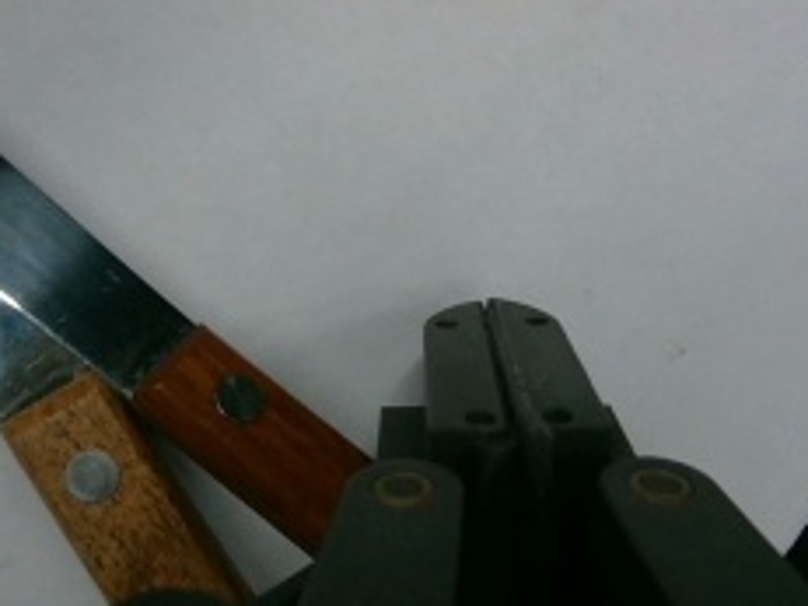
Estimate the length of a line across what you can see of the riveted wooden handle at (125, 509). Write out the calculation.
Physical size: about 1.5 cm
Edges: (75, 543), (174, 477)
Size in pixels = sqrt((174 - 75)^2 + (543 - 477)^2) = 119 px
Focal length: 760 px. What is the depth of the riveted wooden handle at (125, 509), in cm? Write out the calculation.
Distance from the camera = focal length * physical size / size in pixels = 760 * 1.5 / 119 = 9.6 cm
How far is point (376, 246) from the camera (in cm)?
10.9
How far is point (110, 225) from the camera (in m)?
0.10
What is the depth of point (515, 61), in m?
0.12
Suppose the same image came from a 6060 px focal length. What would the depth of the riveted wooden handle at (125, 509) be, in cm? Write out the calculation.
Distance from the camera = focal length * physical size / size in pixels = 6060 * 1.5 / 119 = 76.4 cm
